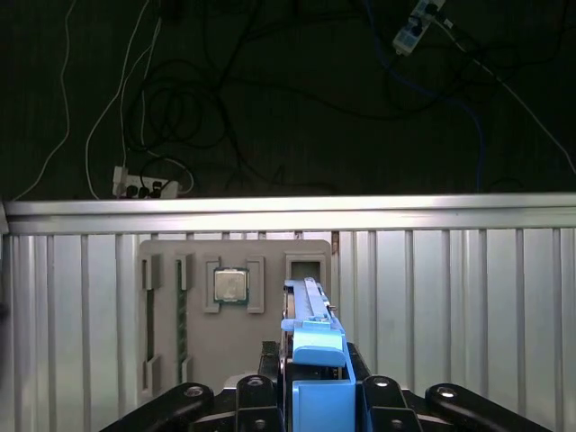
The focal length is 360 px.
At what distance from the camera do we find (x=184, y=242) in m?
0.38

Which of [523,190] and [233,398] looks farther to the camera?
[523,190]

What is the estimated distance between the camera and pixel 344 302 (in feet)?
1.28

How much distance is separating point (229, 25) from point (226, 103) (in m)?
0.27

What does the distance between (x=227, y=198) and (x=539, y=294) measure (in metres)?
0.36

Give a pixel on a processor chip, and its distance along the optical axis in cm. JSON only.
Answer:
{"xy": [232, 286], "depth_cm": 37.0}

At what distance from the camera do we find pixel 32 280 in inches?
15.59

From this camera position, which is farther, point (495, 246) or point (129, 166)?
point (129, 166)

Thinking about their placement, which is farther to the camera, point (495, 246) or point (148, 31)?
point (148, 31)

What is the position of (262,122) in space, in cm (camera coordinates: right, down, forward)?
(-8.9, -33.7, 122.5)

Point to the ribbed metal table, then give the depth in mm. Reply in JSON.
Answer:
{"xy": [450, 298], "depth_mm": 387}

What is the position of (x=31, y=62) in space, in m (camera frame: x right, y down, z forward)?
(-0.914, -0.565, 1.255)

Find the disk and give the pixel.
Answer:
(310, 315)

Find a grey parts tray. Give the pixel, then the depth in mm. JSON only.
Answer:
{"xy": [172, 271], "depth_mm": 377}

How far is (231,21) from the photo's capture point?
1222 mm

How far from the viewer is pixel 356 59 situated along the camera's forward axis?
3.991ft

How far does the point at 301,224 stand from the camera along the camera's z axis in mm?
390

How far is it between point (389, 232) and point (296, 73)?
984mm

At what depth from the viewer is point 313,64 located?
1218mm

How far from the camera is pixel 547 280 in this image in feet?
1.26

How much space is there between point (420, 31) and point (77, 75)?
3.965 ft
